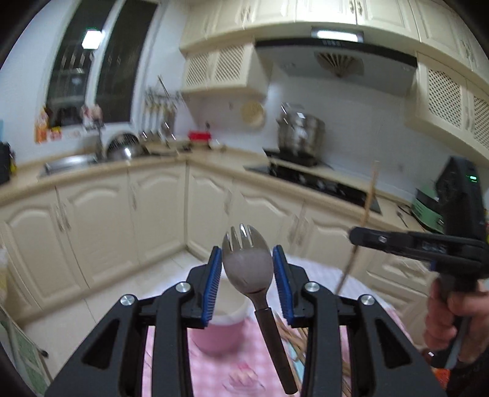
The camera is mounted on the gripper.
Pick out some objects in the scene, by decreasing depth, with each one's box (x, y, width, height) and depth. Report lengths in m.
red box: [188, 131, 24, 10], 1.641 m
hanging kitchen utensil: [161, 103, 16, 37], 1.509 m
hanging kitchen utensil: [139, 95, 9, 46], 1.350 m
metal colander: [107, 133, 32, 21], 1.025 m
stainless steel pot: [277, 104, 48, 54], 0.950 m
black gas stove: [245, 163, 136, 51], 0.904 m
pink container: [189, 271, 62, 84], 0.198 m

